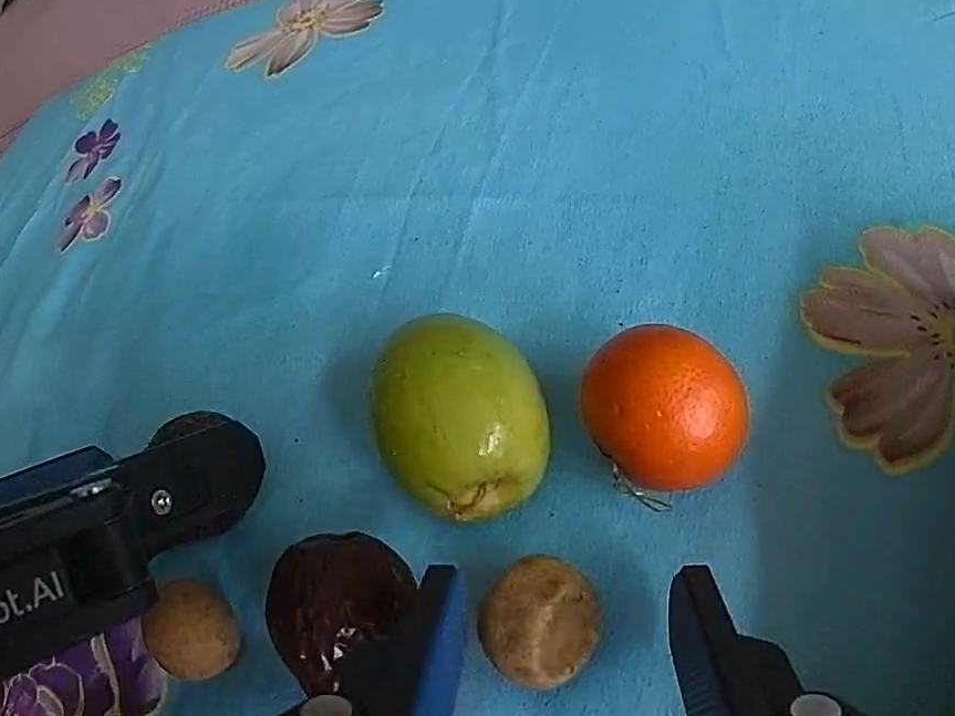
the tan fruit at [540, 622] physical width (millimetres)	24
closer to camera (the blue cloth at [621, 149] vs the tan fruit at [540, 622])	tan fruit
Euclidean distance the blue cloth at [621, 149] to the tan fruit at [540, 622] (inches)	6
